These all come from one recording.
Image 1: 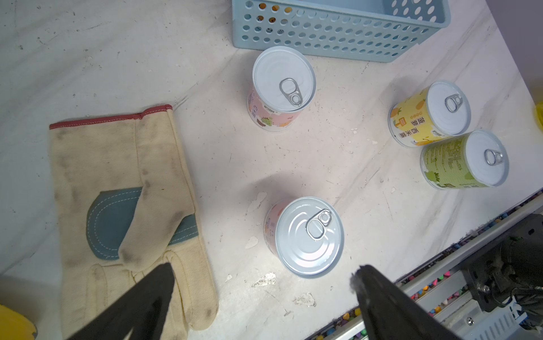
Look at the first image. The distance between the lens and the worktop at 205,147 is 24.7 centimeters.
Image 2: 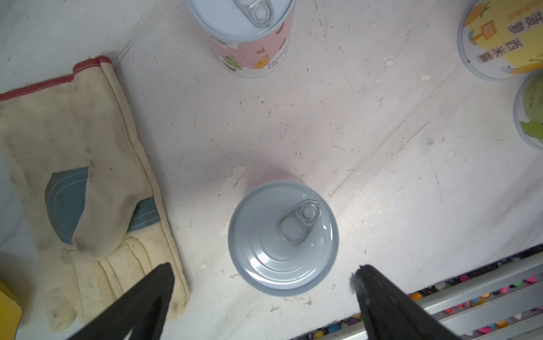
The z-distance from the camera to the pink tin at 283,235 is 13.0 centimeters.
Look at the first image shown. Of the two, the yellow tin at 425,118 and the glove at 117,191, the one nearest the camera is the glove.
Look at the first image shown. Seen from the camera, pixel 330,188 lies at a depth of 27.2 centimeters.
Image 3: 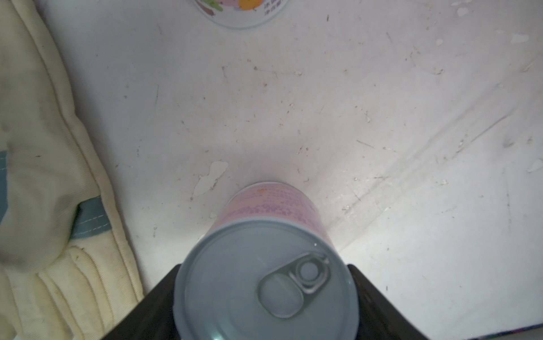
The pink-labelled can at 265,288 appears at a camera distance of 6.5 centimeters.
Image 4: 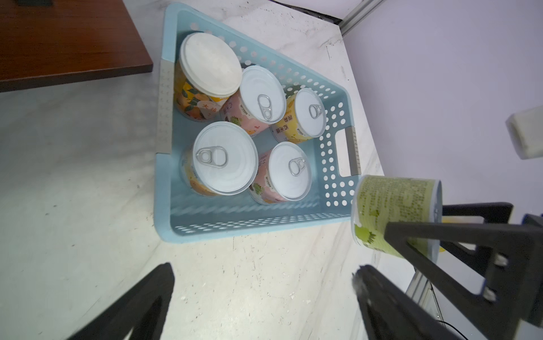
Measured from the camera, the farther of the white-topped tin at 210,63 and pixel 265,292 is pixel 265,292.
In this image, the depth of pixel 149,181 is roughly 21.5 centimeters.
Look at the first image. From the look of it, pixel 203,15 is 27.4 centimeters from the camera.
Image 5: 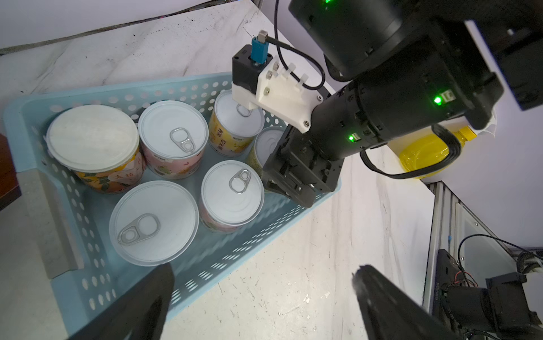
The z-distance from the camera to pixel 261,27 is 48.8 centimeters.
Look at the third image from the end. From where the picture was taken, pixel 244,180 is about 13.5 centimeters away.
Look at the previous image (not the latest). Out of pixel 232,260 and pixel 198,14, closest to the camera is pixel 198,14.
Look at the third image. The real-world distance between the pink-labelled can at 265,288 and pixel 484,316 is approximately 18.6 centimeters.
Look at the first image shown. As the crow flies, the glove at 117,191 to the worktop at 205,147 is 10.5 centimeters.
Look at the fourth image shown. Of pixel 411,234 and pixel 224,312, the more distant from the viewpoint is pixel 224,312.
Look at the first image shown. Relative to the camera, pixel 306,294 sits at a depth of 24.3 centimeters.
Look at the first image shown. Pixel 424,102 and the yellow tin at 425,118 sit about 1.9 centimeters from each other.
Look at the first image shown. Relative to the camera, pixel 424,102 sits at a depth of 25.5 centimeters.
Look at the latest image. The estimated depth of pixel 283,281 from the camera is 27.3 centimeters.
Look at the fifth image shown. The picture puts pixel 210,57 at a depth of 37.8 centimeters.
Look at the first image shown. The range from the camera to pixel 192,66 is 26.0 centimeters.
